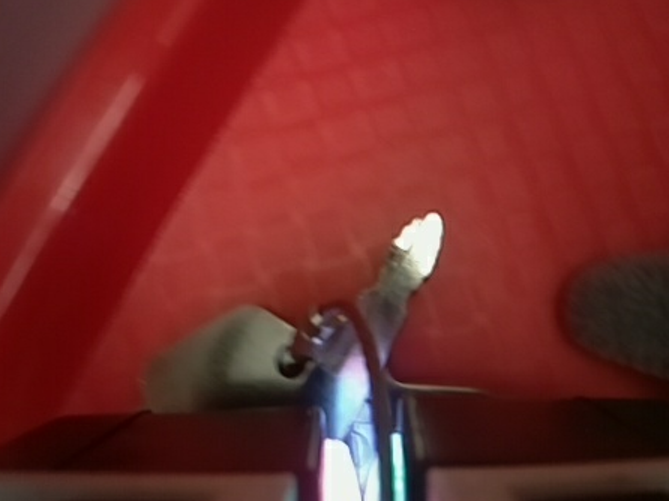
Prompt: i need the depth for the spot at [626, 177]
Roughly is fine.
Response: around 9 centimetres

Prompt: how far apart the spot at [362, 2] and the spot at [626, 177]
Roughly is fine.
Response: around 6 centimetres

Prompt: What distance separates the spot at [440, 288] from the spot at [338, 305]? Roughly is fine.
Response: around 2 centimetres

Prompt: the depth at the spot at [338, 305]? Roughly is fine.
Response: around 9 centimetres

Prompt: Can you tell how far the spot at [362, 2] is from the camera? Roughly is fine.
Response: around 10 centimetres

